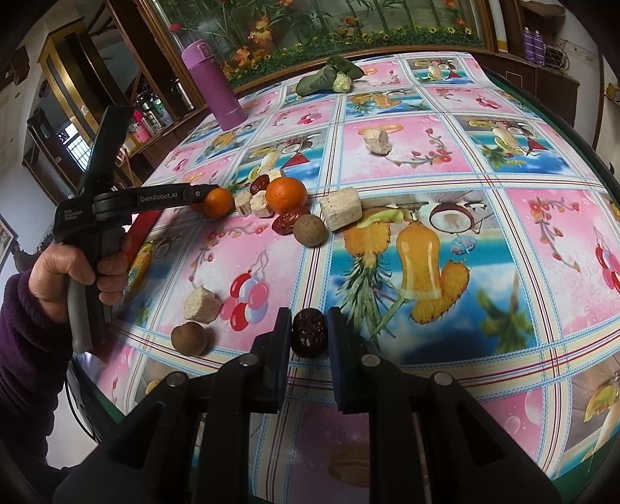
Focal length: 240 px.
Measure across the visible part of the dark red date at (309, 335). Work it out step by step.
True size ≈ 2.6 cm
Opposite edges: (309, 307), (309, 358)
Size in the image = 358 - 307 = 51 px
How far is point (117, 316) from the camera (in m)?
0.197
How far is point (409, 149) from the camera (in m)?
0.196
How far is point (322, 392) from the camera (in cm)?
10.2
